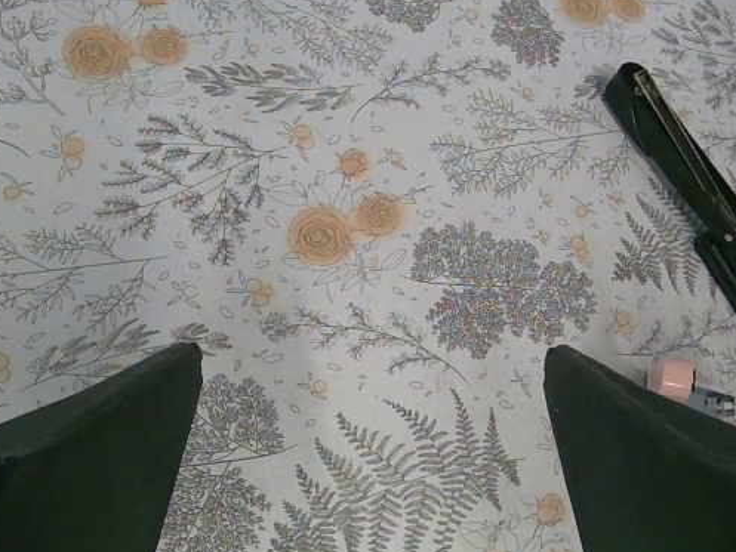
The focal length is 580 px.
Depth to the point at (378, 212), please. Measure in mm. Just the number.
375

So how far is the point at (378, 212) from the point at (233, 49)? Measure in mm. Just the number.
146

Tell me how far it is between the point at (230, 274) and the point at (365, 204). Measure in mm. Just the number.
96

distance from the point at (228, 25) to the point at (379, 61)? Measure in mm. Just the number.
104

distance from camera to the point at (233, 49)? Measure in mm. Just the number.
385

